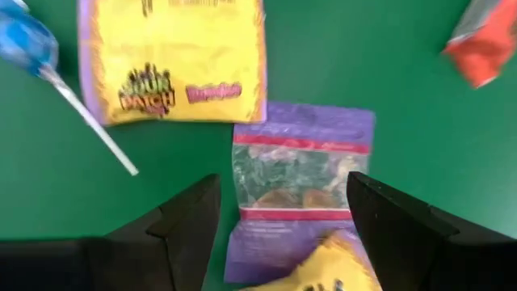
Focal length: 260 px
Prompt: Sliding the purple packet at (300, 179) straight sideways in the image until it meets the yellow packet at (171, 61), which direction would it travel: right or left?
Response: left

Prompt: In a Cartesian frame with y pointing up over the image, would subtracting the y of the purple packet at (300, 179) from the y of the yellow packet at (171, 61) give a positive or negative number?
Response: positive

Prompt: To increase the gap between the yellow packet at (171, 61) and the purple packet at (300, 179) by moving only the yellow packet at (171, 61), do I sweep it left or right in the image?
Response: left

